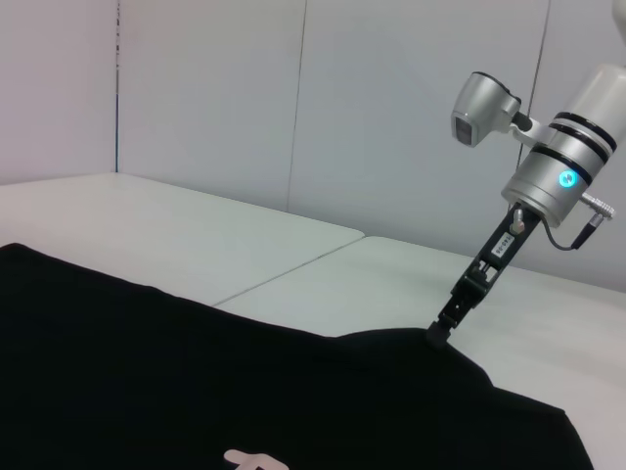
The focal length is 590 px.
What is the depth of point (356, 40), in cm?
91.9
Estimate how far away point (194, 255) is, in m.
0.765
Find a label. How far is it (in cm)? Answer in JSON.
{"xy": [507, 239], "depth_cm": 49.2}
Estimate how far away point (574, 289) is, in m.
0.795
